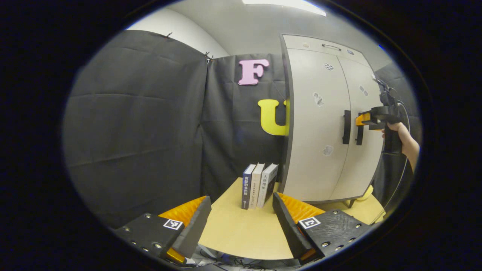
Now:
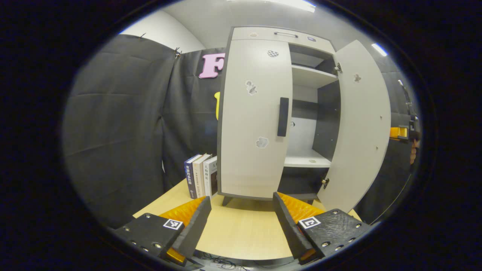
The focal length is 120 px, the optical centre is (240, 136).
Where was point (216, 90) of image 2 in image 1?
[259, 97]
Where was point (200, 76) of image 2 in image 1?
[240, 82]
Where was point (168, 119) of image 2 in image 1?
[208, 127]
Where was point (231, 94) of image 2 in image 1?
[300, 105]
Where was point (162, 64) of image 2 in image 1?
[197, 68]
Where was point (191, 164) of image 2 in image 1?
[251, 174]
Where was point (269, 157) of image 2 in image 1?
[332, 164]
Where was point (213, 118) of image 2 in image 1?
[258, 127]
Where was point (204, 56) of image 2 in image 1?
[240, 62]
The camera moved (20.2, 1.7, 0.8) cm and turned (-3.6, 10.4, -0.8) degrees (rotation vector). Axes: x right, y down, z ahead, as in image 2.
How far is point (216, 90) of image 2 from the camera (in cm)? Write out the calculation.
Same point in image 1: (259, 97)
Lens distortion: too large to triangulate
Depth by eye ≈ 98.3 cm
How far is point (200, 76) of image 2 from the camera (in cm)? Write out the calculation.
Same point in image 1: (240, 82)
Lens distortion: too large to triangulate
Depth by eye ≈ 98.2 cm
